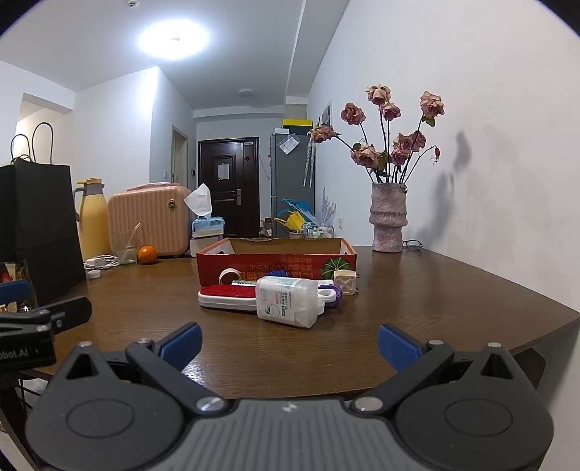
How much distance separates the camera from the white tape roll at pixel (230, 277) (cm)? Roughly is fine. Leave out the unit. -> 52
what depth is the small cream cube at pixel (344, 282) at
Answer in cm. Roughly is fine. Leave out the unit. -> 49
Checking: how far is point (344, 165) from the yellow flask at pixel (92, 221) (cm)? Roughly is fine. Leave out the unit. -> 184
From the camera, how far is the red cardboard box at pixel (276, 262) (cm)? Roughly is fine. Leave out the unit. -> 52
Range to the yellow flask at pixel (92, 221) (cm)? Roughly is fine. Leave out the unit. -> 77
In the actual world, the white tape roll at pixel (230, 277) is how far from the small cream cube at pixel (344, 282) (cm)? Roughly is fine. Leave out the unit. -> 22
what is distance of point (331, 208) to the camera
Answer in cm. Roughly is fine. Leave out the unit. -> 256
